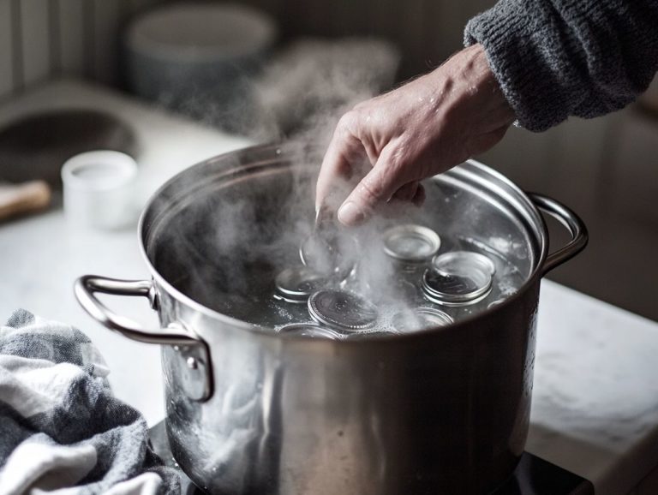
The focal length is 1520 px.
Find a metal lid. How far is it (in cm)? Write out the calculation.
Position in the image: (458, 278)
Opposite edges: (422, 287), (494, 269)
Apparent size = √((494 - 422)² + (287 - 269)²) = 74 px
Actual size ≈ 7.1 cm
Distance = focal length · actual size / apparent size = 1520 · 7.1 / 74 = 145.8 cm
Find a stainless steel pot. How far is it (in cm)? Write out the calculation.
Position in the image: (332, 383)
Opposite edges: (75, 294), (531, 379)
Apparent size = √((531 - 75)² + (379 - 294)²) = 464 px
Actual size ≈ 37.9 cm
Distance = focal length · actual size / apparent size = 1520 · 37.9 / 464 = 124.2 cm
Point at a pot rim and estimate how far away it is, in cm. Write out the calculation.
Position in the image: (349, 342)
Opposite edges: (144, 259), (541, 263)
Apparent size = √((541 - 144)² + (263 - 259)²) = 397 px
Actual size ≈ 31.9 cm
Distance = focal length · actual size / apparent size = 1520 · 31.9 / 397 = 122.1 cm
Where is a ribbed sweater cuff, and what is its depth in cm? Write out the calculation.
Position in the image: (516, 66)
Opposite edges: (487, 11), (548, 128)
Apparent size = √((548 - 487)² + (128 - 11)²) = 132 px
Actual size ≈ 11.5 cm
Distance = focal length · actual size / apparent size = 1520 · 11.5 / 132 = 132.4 cm
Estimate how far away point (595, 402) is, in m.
1.479
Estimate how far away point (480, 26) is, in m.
1.330
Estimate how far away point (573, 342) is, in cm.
156.9
